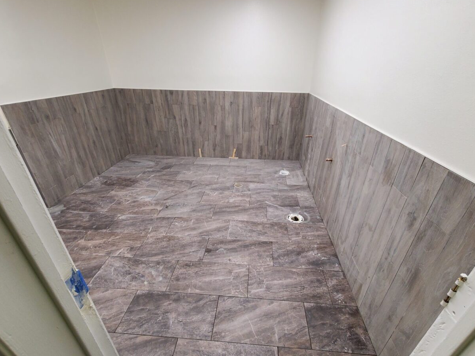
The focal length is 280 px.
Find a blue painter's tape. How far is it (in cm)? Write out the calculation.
Pixel: (77, 287)
Opposite edges: (73, 269), (81, 307)
Size in the image = √((81 - 73)² + (307 - 269)²) = 39 px
True size ≈ 10.9 cm
Depth = focal length · true size / size in the image = 280 · 10.9 / 39 = 78.3 cm
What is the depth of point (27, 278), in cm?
68.1
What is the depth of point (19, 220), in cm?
65.1
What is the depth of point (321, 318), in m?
1.67
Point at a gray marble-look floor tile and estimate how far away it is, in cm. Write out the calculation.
Pixel: (170, 315)
Opposite edges: (123, 317), (215, 313)
Size in the image = √((215 - 123)² + (317 - 313)²) = 92 px
True size ≈ 56.8 cm
Depth = focal length · true size / size in the image = 280 · 56.8 / 92 = 172.9 cm
